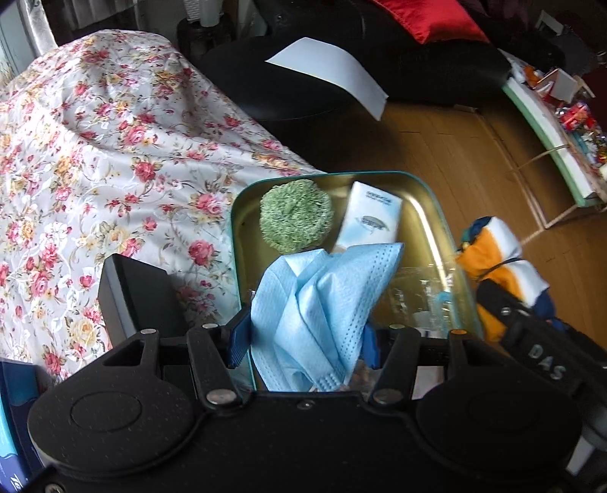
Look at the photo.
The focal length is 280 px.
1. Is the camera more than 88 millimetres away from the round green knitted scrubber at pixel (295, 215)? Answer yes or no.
Yes.
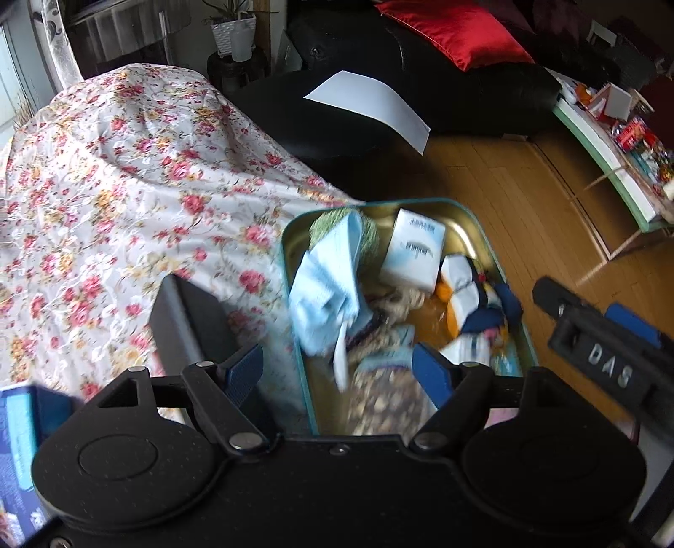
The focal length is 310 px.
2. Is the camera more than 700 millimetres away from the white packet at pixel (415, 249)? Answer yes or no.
No.
